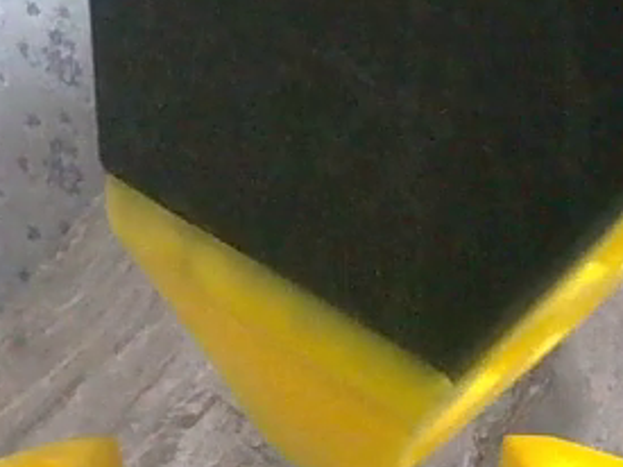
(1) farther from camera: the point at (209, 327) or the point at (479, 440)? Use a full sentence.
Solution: Measured from the camera, the farther of the point at (209, 327) and the point at (479, 440) is the point at (479, 440).
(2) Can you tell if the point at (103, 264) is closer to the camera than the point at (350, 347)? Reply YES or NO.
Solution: NO.
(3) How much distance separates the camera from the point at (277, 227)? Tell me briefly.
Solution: The camera depth at the point at (277, 227) is 6.6 cm.
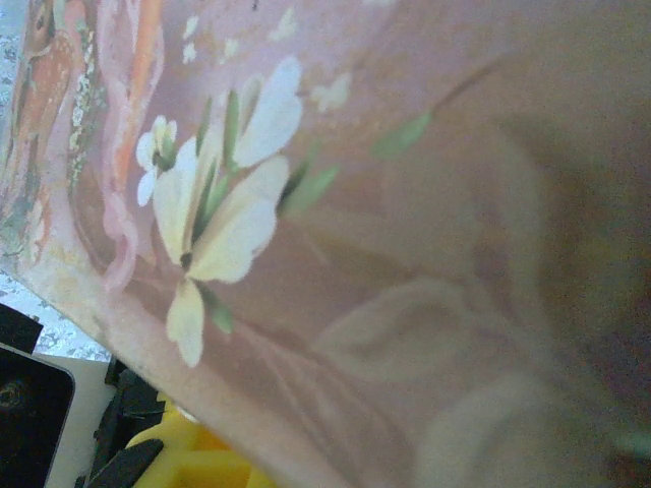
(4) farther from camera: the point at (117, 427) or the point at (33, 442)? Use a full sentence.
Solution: Measured from the camera, the farther of the point at (117, 427) and the point at (33, 442) is the point at (117, 427).
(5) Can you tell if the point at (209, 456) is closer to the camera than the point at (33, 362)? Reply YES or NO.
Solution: YES.
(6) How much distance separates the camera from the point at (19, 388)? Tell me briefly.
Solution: The camera depth at the point at (19, 388) is 11.1 cm.
